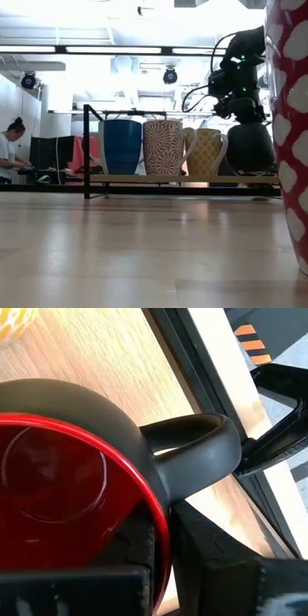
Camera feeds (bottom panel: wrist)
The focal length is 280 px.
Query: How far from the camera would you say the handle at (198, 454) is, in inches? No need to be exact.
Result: 4 inches
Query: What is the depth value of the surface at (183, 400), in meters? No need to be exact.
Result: 0.17 meters
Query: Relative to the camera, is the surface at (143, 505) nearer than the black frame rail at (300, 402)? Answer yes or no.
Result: yes
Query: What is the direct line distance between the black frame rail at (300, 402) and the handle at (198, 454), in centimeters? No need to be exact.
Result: 14 centimeters
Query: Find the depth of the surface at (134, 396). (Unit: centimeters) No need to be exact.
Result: 17 centimeters
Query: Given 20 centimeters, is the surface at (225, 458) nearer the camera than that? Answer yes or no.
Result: yes
